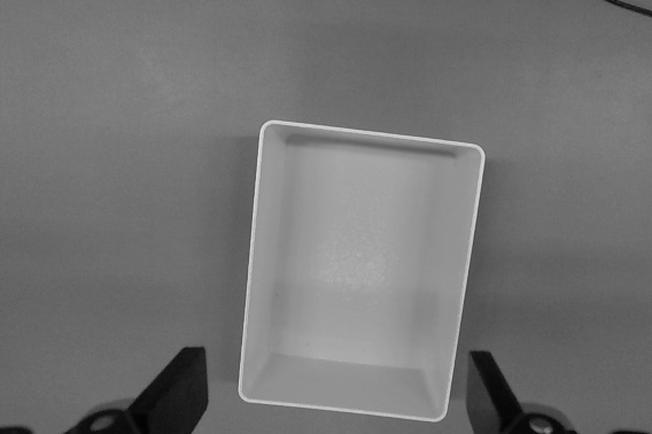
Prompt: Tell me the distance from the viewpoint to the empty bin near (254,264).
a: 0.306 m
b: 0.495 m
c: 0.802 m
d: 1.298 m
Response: b

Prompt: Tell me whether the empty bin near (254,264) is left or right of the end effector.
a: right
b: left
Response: b

